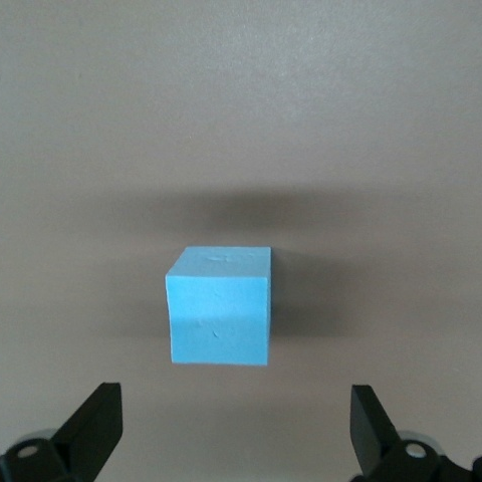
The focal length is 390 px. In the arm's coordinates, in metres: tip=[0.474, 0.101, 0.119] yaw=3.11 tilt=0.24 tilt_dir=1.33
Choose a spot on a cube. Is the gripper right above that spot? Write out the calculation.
Cube: pixel (219, 305)
Going straight down, the gripper lands at: (249, 320)
Offset right in the picture ≈ -0.016 m
Offset up in the picture ≈ 0.009 m
Picture right, in the arm's axes = (cos(yaw), sin(yaw)) = (cos(3.11), sin(3.11)) = (-1.000, 0.032)
Picture up, in the arm's axes = (-sin(yaw), cos(yaw)) = (-0.032, -1.000)
Move = offset right * picture right + offset up * picture up = -0.016 * (-1.000, 0.032) + 0.009 * (-0.032, -1.000) = (0.016, -0.010) m
Goal = tip + move = (0.474, 0.101) + (0.016, -0.010) = (0.490, 0.091) m
Length of the move = sqrt(0.016^2 + (-0.010)^2) = 0.019 m
Lined up (within 0.02 m)? 0.019 < 0.02, so yes
